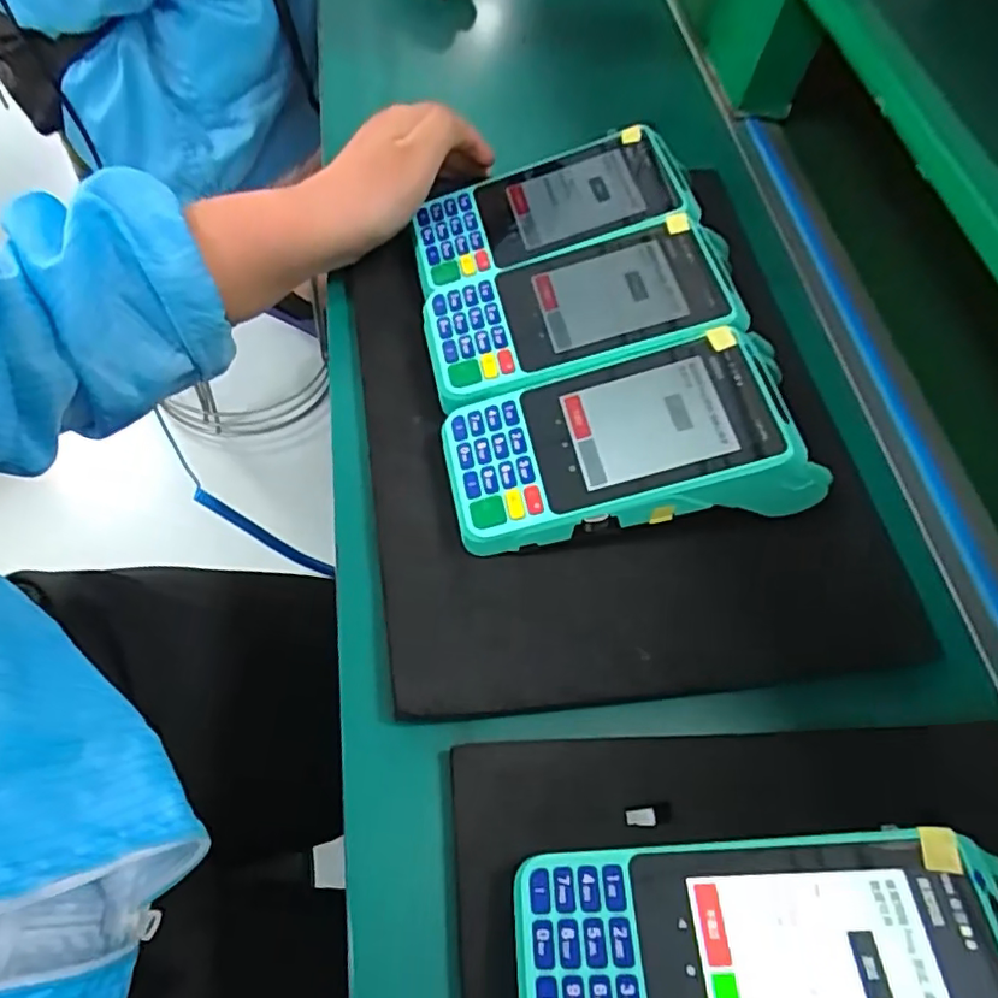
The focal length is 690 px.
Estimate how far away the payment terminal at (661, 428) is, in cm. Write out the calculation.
Endpoints: (449, 485), (792, 416)
True size ≈ 16.0 cm
Apparent size = √((792 − 449)² + (485 − 416)²) = 350 px
Distance = focal length × true size ÷ apparent size = 690 × 16.0 ÷ 350 = 31.5 cm
